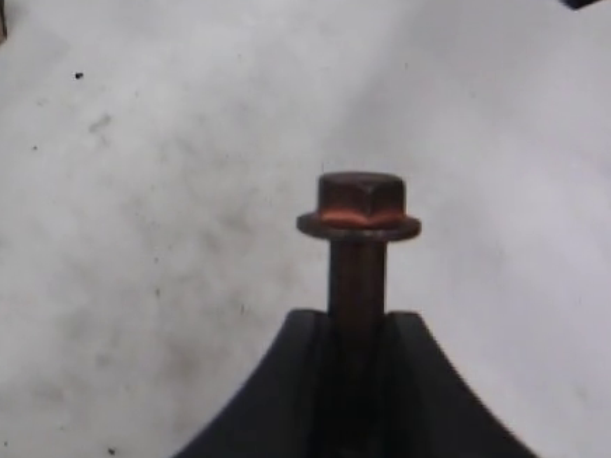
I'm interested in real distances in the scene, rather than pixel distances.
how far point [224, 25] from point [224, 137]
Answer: 2.5 inches.
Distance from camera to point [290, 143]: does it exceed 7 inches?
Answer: Yep.
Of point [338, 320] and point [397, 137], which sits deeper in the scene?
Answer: Point [397, 137].
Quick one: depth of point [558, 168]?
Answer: 14.6 inches.
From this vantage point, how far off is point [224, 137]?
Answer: 13.1 inches.
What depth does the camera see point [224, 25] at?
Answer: 13.9 inches.
